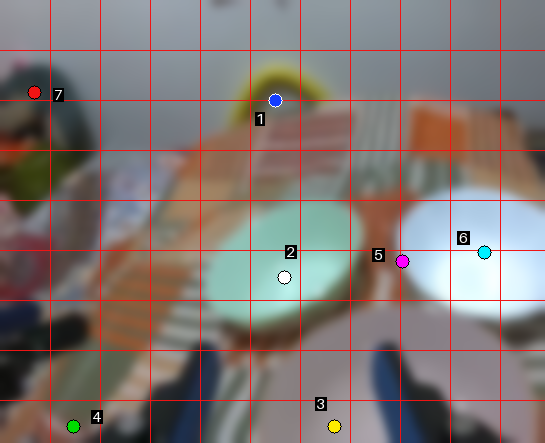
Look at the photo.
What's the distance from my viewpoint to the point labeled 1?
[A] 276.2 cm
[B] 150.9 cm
B
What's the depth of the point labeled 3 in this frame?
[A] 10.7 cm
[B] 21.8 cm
B
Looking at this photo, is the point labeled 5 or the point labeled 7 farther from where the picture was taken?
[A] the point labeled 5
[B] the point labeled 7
B
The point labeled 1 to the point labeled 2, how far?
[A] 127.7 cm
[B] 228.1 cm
A
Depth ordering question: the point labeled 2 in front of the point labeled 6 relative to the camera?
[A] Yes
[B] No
B
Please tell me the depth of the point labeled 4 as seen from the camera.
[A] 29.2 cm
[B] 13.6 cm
A
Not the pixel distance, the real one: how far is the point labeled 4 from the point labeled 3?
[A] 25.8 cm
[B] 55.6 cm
A
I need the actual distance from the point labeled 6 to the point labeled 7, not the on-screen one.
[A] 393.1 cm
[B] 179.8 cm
B
